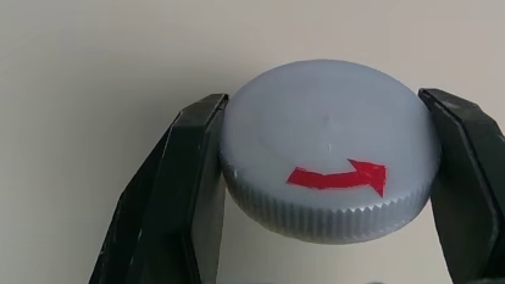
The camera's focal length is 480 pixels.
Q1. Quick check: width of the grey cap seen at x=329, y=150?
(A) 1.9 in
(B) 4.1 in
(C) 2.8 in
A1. A

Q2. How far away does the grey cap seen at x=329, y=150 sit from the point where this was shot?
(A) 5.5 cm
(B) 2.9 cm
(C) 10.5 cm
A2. C

